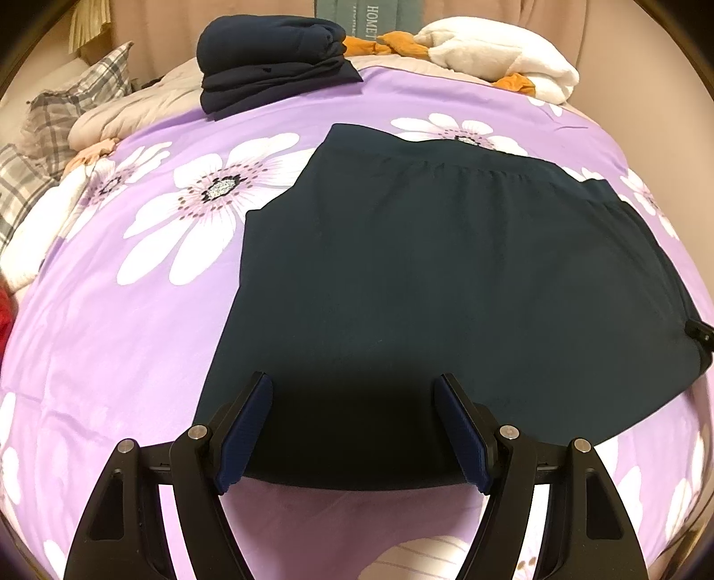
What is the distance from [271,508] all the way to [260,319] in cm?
10.0

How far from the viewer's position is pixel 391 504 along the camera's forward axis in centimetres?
10.7

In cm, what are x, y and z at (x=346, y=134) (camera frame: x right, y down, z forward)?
(-1.0, -18.2, 25.3)

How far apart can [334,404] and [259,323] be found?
58 millimetres

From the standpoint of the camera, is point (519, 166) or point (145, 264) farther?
point (519, 166)

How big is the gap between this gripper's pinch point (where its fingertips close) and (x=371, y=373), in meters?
0.009

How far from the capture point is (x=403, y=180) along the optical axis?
21.4cm

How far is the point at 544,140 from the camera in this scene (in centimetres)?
38.5

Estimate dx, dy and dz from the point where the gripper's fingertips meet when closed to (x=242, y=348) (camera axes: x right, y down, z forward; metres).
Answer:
(-0.058, -0.013, 0.001)

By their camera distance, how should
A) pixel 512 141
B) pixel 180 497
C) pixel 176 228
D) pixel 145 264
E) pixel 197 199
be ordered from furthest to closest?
pixel 512 141 → pixel 197 199 → pixel 176 228 → pixel 145 264 → pixel 180 497

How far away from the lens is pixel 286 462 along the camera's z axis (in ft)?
0.345

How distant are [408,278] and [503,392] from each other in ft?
0.267

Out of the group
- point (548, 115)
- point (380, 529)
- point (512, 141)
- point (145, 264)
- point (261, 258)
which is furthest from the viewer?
point (548, 115)

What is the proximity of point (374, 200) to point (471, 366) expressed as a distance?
0.444 ft

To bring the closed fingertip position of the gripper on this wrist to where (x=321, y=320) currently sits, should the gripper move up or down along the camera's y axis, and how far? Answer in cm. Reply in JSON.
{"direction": "up", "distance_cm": 2.7}

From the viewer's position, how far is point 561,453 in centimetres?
6.0

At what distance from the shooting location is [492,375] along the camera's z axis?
12.4 cm

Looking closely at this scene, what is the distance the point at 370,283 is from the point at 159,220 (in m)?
0.238

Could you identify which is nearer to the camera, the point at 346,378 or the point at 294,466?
the point at 294,466

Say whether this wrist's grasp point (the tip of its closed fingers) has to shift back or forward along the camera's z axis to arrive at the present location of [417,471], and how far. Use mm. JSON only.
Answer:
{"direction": "back", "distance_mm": 28}

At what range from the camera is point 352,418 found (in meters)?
0.115

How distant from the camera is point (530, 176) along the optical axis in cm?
23.2

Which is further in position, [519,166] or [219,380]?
[519,166]

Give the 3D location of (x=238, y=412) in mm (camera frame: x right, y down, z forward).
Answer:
(-40, 37, 84)

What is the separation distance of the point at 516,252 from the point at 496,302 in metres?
0.054

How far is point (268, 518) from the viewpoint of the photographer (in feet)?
0.331

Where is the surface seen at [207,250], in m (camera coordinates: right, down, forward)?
(-0.120, -0.045, 0.197)
